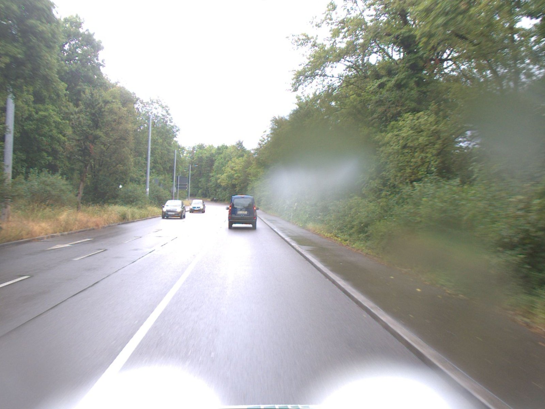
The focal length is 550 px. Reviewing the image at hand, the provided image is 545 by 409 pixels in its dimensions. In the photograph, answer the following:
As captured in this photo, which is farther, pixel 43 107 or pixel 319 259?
pixel 43 107

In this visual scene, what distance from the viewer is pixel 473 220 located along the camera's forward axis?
11157 millimetres

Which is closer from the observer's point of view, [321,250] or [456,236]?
[456,236]

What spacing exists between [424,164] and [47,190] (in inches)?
624

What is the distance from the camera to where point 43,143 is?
36.9m

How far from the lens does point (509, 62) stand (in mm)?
13590

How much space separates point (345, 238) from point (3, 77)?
13010 mm

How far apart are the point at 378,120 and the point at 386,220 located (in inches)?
150

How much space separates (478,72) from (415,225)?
13.6 ft

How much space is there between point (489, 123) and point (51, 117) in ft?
94.2

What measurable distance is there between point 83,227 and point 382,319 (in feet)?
68.1

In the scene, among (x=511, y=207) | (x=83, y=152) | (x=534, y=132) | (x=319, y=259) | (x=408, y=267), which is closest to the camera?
(x=534, y=132)

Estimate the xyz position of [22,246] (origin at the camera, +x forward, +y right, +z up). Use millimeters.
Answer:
(17997, -8236, -1322)

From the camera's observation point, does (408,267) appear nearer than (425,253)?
No

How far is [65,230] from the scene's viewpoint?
23.1 metres

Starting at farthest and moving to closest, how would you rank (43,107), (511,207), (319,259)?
(43,107) → (319,259) → (511,207)

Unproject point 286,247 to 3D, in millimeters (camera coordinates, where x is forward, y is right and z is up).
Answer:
(19176, 475, -1417)

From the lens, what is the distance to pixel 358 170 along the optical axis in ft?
66.0

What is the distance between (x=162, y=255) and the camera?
606 inches

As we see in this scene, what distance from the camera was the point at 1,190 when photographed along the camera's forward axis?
1702 cm

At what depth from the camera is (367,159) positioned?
805 inches

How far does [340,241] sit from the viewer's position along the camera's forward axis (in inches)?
818

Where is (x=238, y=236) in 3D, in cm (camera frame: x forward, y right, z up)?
(2446, -152, -135)
